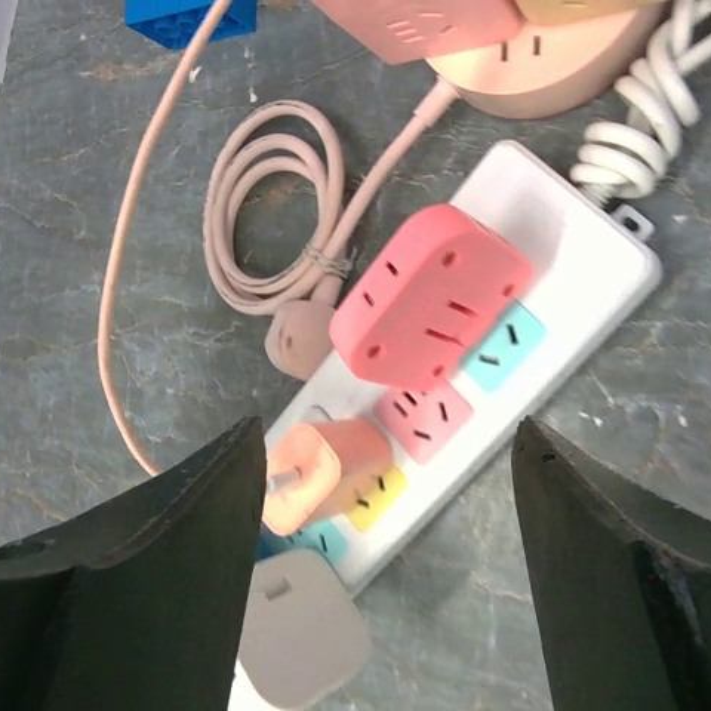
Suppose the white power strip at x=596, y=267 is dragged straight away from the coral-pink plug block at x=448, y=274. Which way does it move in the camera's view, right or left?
right
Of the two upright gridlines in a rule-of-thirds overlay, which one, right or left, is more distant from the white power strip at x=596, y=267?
left
